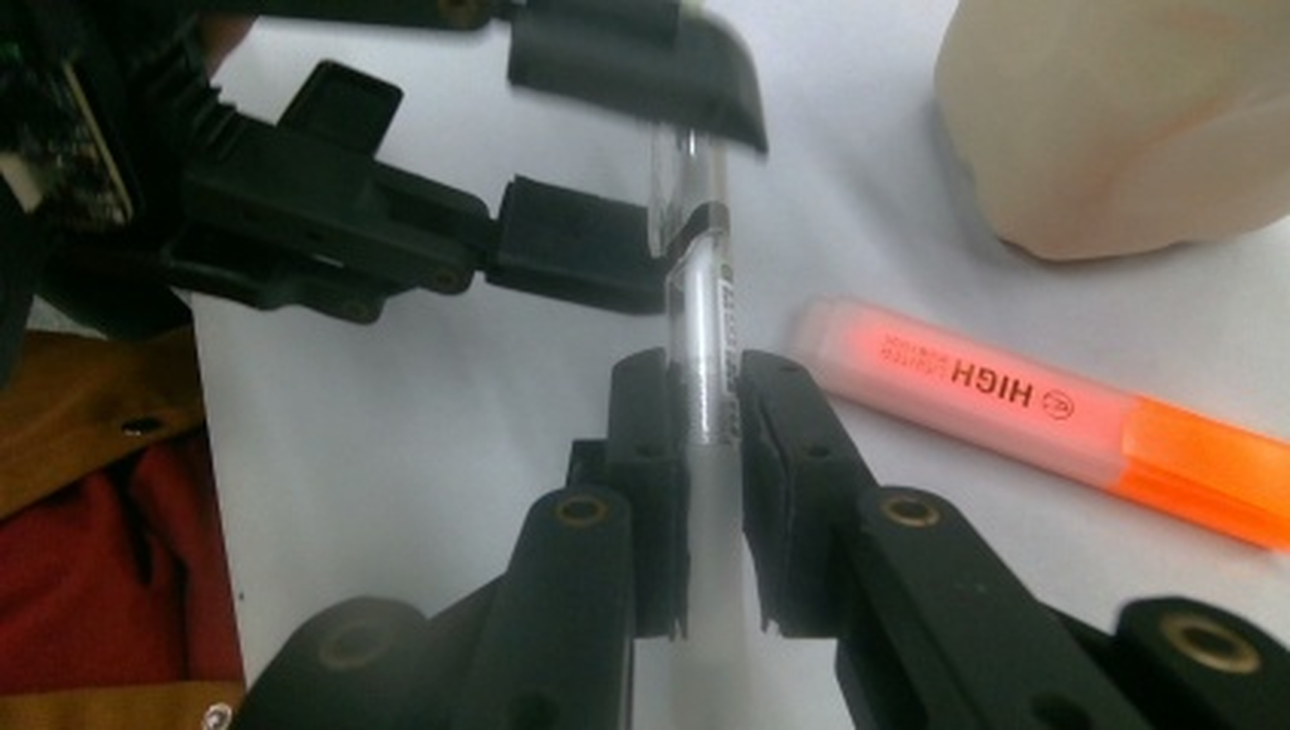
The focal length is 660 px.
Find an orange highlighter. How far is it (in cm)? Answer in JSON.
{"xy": [1121, 442], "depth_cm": 15.2}
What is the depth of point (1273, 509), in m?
0.144
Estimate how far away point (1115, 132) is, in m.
0.133
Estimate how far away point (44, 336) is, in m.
0.338
